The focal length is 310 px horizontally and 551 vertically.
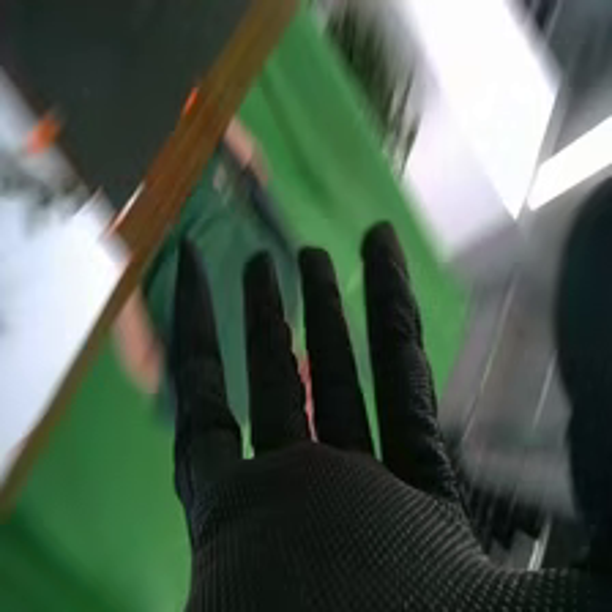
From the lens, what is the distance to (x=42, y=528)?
1.10m

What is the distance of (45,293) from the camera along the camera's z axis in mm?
273

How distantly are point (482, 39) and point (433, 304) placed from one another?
6.252 feet

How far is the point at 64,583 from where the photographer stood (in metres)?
1.09

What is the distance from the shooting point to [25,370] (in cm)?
29.2

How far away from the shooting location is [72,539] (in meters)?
1.11

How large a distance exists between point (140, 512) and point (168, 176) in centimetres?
106.4

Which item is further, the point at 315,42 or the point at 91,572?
the point at 315,42

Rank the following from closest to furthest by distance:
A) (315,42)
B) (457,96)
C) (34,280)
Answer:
1. (34,280)
2. (315,42)
3. (457,96)

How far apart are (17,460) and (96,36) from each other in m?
0.31

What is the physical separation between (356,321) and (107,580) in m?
1.16

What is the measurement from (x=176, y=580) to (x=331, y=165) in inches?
48.06

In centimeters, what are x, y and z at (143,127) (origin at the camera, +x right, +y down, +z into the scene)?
(-16.2, -9.8, 30.0)

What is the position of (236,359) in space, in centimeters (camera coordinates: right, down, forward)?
(-21.1, 9.0, 89.9)

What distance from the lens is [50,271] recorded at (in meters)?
0.27

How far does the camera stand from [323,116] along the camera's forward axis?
4.984 feet

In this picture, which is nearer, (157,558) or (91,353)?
(91,353)

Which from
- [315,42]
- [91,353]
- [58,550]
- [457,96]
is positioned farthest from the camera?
[457,96]

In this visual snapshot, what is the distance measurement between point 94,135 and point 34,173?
0.05 m

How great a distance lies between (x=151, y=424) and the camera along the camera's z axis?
4.011ft

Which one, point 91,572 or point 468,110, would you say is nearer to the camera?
point 91,572

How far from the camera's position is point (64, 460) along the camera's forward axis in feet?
3.72

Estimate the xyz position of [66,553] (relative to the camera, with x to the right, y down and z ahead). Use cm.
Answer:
(-87.4, 50.7, 110.5)
